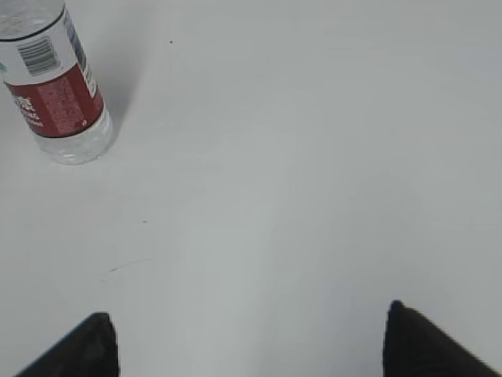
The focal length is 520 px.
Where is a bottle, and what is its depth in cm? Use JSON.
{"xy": [47, 80], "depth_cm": 36.3}
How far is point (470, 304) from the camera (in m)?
0.349
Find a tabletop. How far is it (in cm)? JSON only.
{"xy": [339, 139], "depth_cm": 43.9}
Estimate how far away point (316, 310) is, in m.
0.353
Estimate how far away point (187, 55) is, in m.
0.513
